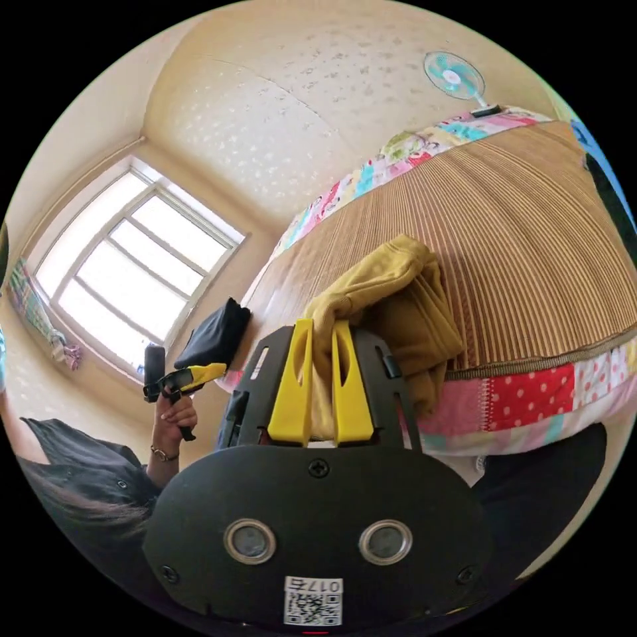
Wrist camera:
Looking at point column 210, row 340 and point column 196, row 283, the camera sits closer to point column 210, row 340.
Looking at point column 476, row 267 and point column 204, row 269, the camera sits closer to point column 476, row 267.
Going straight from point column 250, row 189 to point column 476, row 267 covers 2.09 meters.
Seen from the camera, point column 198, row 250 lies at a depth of 1.65 meters.
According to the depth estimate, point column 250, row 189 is 1.54 meters from the camera.
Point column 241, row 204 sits 1.73 meters from the camera.
